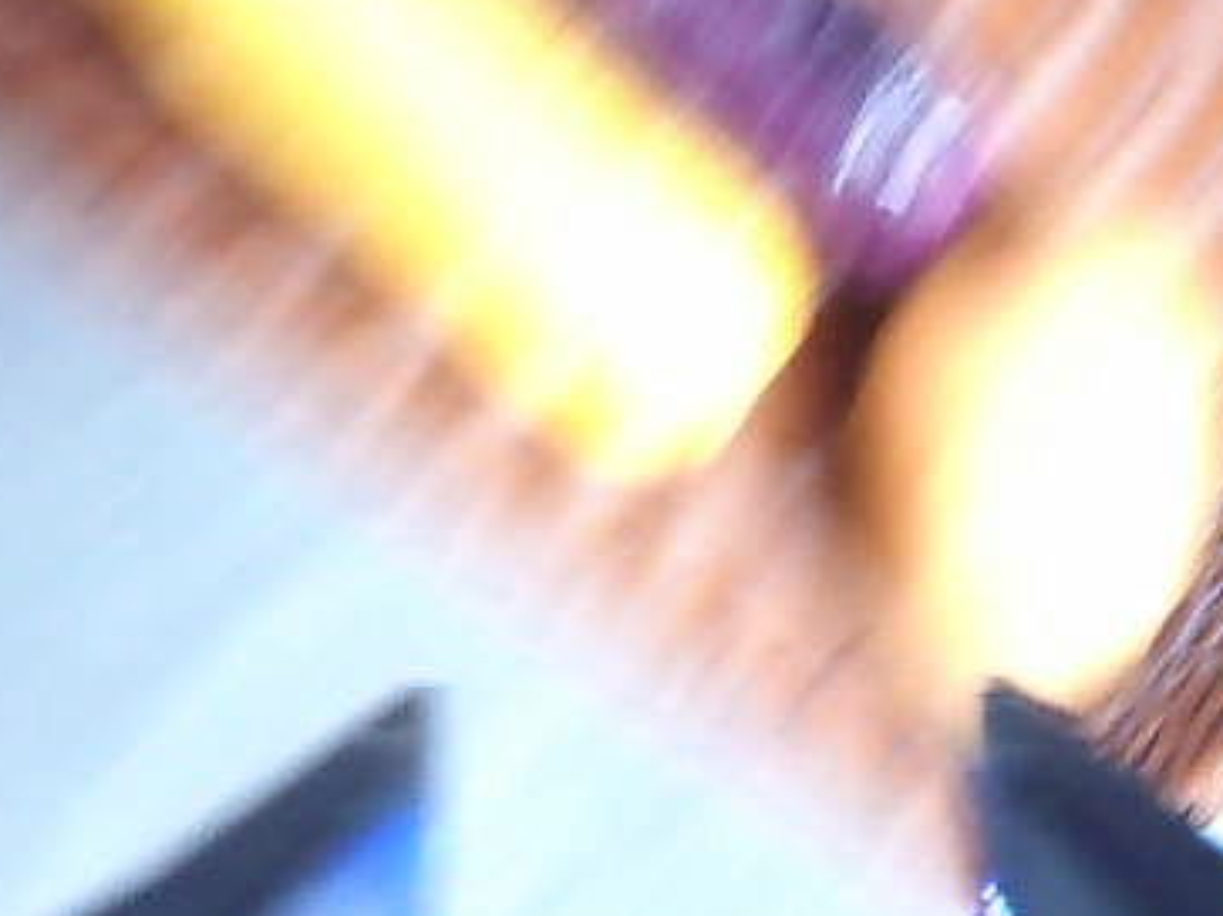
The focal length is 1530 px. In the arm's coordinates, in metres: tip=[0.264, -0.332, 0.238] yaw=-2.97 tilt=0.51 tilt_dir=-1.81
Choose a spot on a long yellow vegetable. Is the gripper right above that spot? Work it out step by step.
Long yellow vegetable: pixel (315, 8)
Where the gripper would land: (493, 640)
Gap right in the picture ≈ -0.040 m
Gap up in the picture ≈ 0.111 m
Picture right, in the arm's axes = (cos(yaw), sin(yaw)) = (cos(-2.97), sin(-2.97)) = (-0.985, -0.171)
Picture up, in the arm's axes = (-sin(yaw), cos(yaw)) = (0.171, -0.985)
Move = gap right × picture right + gap up × picture up = -0.040 × (-0.985, -0.171) + 0.111 × (0.171, -0.985) = (0.058, -0.102) m
Target = tip + move = (0.264, -0.332) + (0.058, -0.102) = (0.322, -0.434) m
Distance to move = √(0.058² + (-0.102)²) = 0.117 m
Lined up (within 0.02 m)? 0.117 ≥ 0.02, so no
